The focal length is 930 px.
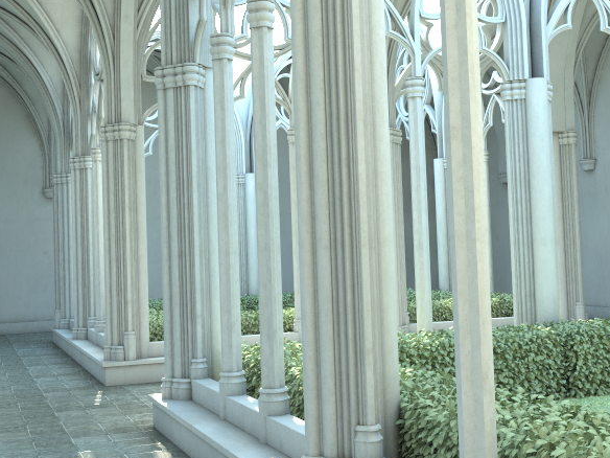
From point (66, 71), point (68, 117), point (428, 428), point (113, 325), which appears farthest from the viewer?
point (68, 117)

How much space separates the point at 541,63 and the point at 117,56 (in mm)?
6673

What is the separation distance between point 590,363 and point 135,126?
7954 mm

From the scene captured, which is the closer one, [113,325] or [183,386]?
[183,386]

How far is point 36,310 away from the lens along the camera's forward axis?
2654cm

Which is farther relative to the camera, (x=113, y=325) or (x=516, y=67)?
(x=113, y=325)

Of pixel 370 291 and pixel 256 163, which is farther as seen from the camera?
pixel 256 163

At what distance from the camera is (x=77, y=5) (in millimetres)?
18328

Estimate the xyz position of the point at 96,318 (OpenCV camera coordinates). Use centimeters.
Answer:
(-391, 167, 1759)

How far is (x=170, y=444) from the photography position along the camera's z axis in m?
9.61

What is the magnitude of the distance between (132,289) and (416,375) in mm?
8012

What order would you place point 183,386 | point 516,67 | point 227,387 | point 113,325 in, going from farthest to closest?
point 113,325, point 516,67, point 183,386, point 227,387

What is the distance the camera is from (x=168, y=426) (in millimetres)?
9916

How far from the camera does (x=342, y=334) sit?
235 inches

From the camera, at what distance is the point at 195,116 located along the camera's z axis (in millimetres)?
10323

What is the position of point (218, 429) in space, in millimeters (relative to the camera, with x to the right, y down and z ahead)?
(-774, 1799, 8416)

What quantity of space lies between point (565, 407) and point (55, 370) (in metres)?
12.8

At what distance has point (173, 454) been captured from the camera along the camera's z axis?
360 inches

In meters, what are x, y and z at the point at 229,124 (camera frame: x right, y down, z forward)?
(-0.73, -1.01, 8.97)

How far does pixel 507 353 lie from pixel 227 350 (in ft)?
11.5

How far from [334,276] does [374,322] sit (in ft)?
1.29

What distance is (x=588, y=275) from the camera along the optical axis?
2377cm

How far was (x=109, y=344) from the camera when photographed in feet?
48.3
